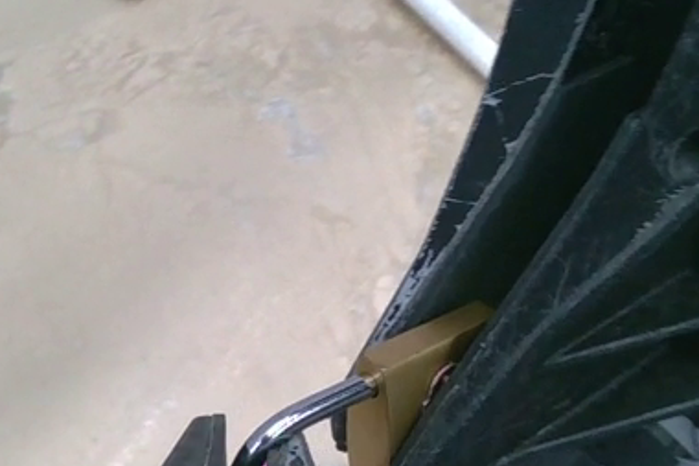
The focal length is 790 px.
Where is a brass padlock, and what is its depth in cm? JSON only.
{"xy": [405, 361], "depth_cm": 14.1}
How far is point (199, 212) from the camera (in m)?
0.57
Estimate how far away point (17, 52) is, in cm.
57.5
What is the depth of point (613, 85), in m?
0.15
